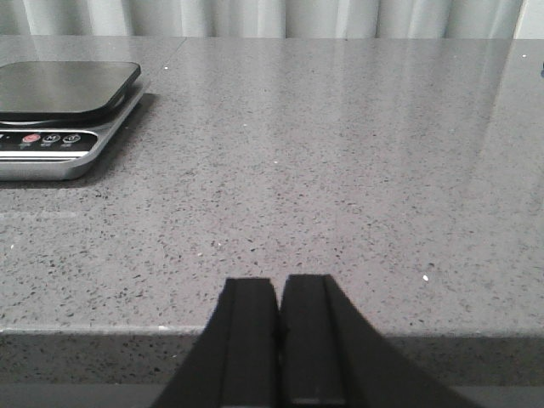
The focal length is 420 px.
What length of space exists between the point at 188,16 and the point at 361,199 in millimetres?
581

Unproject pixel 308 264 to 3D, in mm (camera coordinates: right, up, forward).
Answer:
(22, -39, 230)

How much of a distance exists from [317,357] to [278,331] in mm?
12

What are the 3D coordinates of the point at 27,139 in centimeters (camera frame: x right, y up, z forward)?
(-18.0, 4.0, 31.4)

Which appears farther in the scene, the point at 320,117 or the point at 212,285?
the point at 320,117

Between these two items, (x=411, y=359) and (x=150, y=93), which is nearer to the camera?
(x=411, y=359)

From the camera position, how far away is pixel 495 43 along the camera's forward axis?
709 millimetres

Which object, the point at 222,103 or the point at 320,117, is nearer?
the point at 320,117

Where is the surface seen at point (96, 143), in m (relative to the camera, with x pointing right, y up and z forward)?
(-0.128, 0.038, 0.313)

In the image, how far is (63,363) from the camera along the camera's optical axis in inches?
7.74

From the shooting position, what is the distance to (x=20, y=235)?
25.1 centimetres

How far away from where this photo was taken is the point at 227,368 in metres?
0.071

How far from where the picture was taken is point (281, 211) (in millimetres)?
275

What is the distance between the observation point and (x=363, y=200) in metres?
0.287

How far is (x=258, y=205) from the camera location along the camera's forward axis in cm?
28.1

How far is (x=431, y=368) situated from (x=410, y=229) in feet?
0.283

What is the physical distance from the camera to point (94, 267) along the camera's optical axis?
0.227m

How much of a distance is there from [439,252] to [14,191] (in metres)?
0.280

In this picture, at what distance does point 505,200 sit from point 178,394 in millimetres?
286

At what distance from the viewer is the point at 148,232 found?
0.832 feet

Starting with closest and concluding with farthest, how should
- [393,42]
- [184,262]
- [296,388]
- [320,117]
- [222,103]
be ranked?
[296,388]
[184,262]
[320,117]
[222,103]
[393,42]

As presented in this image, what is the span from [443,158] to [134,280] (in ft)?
0.842

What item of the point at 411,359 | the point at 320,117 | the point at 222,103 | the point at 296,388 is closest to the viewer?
the point at 296,388
